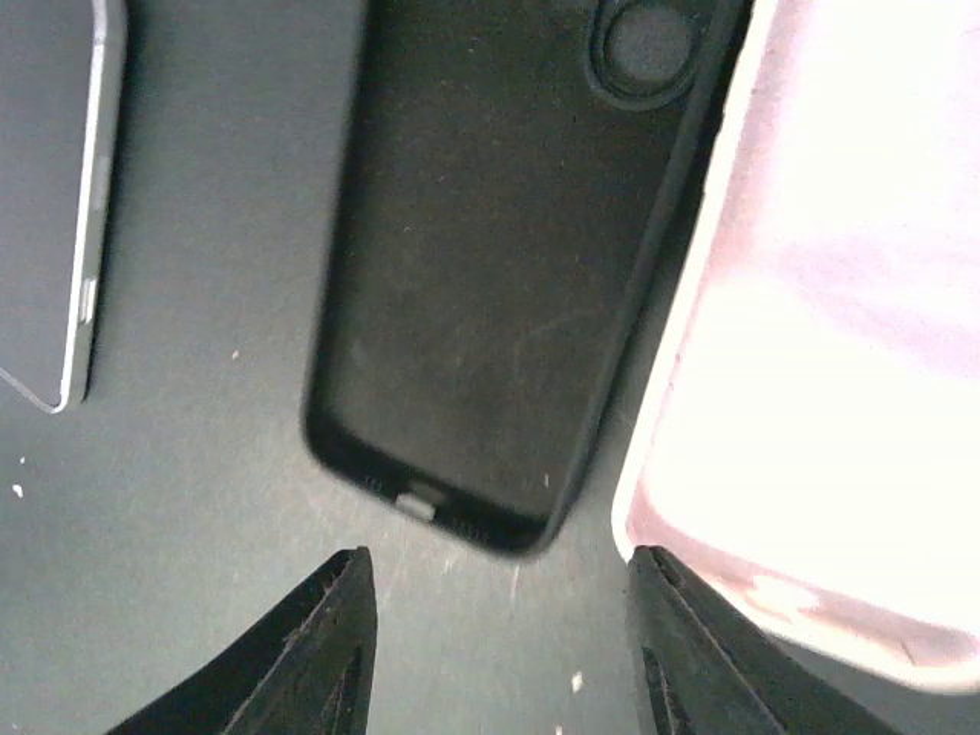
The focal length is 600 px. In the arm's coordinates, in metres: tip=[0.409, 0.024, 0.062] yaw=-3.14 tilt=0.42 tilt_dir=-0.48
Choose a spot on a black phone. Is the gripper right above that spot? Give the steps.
Black phone: pixel (522, 144)
Spot straight below the gripper: (582, 453)
Error right in the image: about -0.015 m
Error up in the image: about 0.070 m
Image right, in the arm's axes = (cos(yaw), sin(yaw)) = (cos(-3.14), sin(-3.14)) = (-1.000, -0.002)
Image up, in the arm's axes = (-sin(yaw), cos(yaw)) = (0.002, -1.000)
Move = error right * image right + error up * image up = -0.015 * (-1.000, -0.002) + 0.070 * (0.002, -1.000) = (0.015, -0.070) m
Goal = tip + move = (0.409, 0.024) + (0.015, -0.070) = (0.424, -0.046) m
Length of the move = sqrt(0.015^2 + (-0.070)^2) = 0.072 m
Lined up (within 0.02 m)? 0.072 >= 0.02, so no
